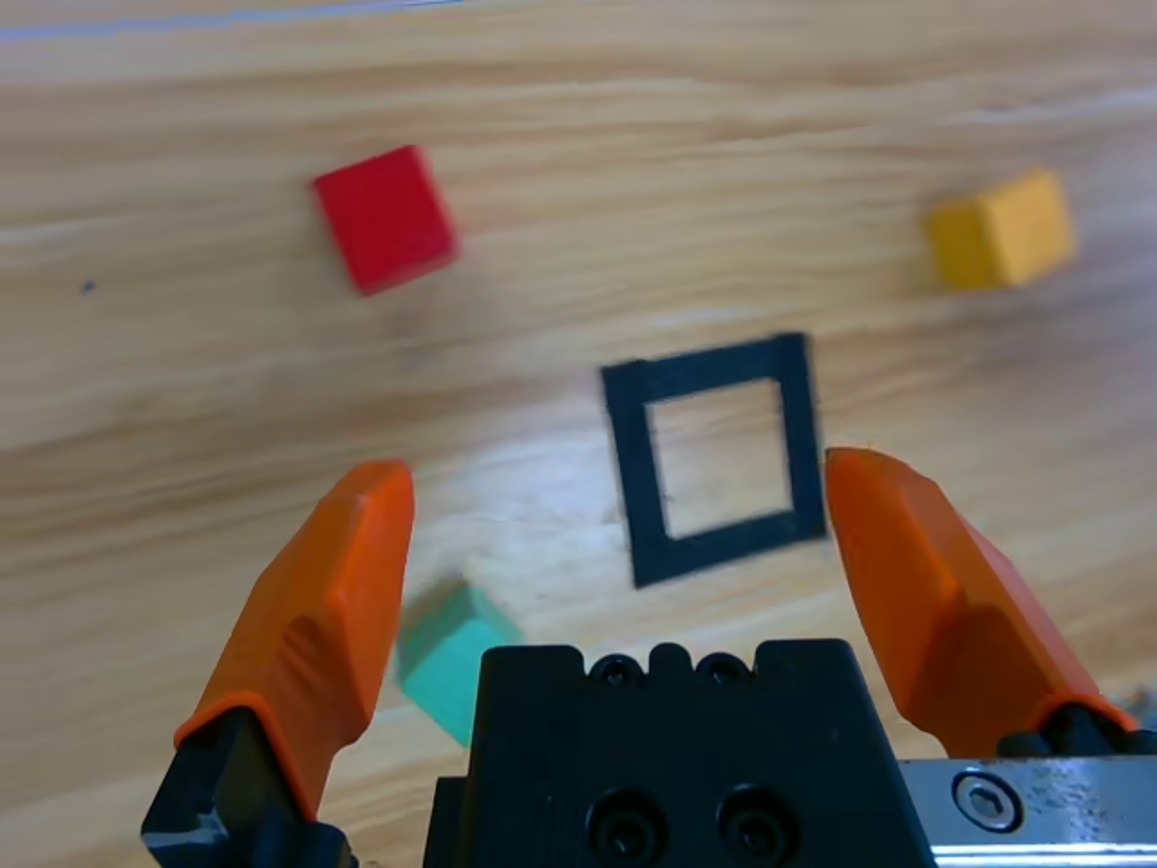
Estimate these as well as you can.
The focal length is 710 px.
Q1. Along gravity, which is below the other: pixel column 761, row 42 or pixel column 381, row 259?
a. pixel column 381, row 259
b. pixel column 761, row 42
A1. b

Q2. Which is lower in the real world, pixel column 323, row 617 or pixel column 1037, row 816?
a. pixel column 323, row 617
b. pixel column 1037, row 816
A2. a

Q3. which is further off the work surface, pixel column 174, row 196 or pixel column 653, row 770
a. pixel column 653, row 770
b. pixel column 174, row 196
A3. a

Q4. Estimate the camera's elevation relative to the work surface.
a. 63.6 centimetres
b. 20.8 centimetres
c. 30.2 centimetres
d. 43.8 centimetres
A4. c

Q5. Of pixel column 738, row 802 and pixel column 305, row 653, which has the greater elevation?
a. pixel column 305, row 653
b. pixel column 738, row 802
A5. b

